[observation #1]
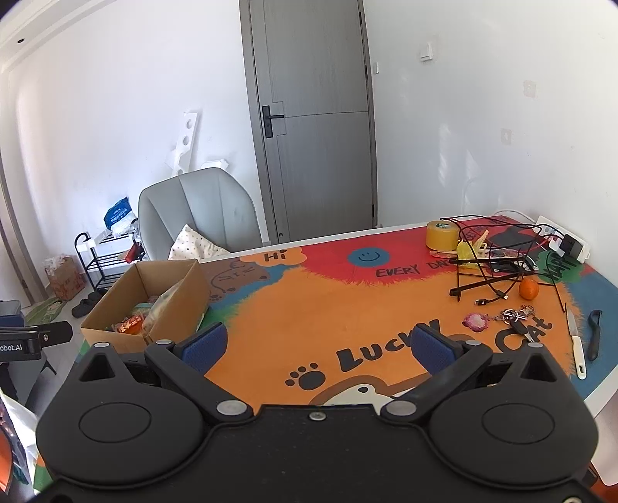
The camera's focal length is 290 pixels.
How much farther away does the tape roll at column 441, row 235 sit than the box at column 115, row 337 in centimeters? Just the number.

29.8

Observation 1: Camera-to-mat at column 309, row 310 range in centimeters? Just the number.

49.8

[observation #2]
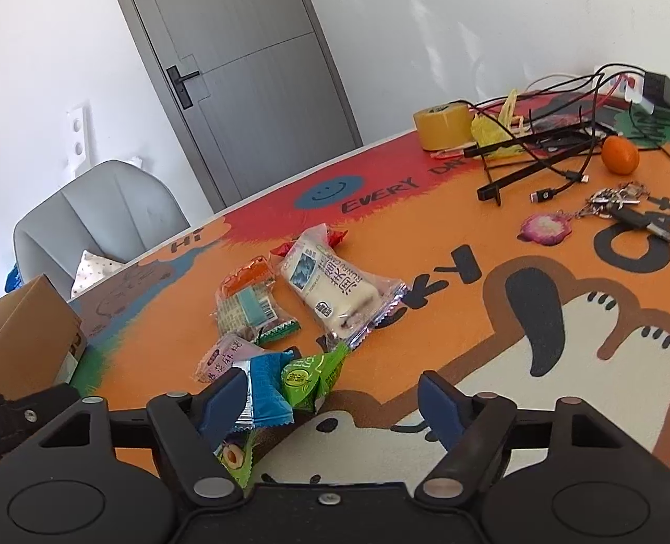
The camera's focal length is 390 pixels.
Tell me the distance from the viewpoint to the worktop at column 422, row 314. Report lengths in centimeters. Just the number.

25.7

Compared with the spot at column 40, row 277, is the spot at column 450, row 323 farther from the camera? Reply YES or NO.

NO

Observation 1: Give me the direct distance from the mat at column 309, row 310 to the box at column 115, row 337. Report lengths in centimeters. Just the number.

32.3

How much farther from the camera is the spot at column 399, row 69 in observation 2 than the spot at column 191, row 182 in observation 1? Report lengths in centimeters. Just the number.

21.1

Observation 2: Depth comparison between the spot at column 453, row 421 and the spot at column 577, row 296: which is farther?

spot at column 577, row 296

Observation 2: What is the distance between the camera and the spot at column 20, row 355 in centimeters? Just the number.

26.4

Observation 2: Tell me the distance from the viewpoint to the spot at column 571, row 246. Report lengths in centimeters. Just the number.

25.5

